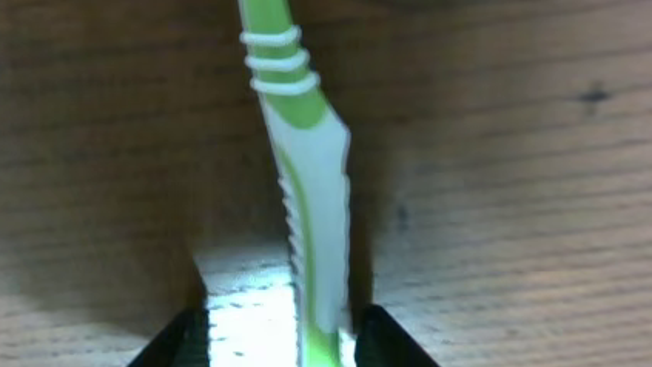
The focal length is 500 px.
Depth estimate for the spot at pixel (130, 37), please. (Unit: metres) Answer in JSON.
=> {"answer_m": 0.073}
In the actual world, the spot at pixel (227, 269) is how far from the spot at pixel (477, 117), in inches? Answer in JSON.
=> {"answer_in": 2.0}
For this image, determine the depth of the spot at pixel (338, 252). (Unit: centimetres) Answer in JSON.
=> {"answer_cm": 8.9}
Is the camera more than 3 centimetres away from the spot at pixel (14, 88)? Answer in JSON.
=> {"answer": true}
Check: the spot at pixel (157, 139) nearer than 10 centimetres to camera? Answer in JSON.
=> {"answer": true}
